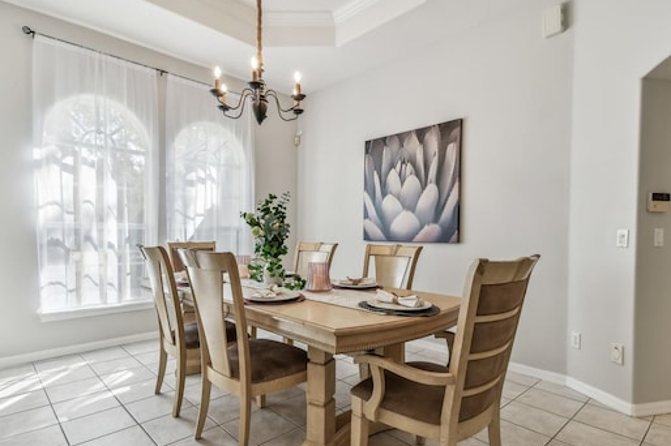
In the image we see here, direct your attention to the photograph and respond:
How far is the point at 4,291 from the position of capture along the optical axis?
9.29 feet

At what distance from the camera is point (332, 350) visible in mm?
1366

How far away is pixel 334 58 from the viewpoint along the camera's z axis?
3876 millimetres

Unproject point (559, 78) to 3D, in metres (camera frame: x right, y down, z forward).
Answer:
(1.63, -1.05, 2.80)

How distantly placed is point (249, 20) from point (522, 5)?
7.62 feet

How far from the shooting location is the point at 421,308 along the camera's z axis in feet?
5.38

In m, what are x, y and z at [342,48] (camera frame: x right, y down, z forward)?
(0.06, -1.69, 3.68)

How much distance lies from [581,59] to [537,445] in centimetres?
252

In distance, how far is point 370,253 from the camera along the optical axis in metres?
2.83

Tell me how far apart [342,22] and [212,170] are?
2.00 metres

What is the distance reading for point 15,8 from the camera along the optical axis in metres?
2.94

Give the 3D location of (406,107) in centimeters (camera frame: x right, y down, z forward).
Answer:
(71, -115, 377)

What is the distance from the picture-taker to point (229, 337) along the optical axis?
7.65 ft

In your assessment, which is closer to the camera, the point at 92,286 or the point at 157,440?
the point at 157,440

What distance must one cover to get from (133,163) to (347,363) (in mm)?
2716

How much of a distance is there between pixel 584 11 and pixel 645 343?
7.40 ft

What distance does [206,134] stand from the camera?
4021 millimetres

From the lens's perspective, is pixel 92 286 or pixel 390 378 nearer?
pixel 390 378

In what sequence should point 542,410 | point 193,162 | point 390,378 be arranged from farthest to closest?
1. point 193,162
2. point 542,410
3. point 390,378

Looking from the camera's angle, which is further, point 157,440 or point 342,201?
point 342,201

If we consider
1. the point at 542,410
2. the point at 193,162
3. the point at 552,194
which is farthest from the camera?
the point at 193,162

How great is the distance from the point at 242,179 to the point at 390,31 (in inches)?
86.4

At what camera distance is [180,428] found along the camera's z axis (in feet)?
6.50
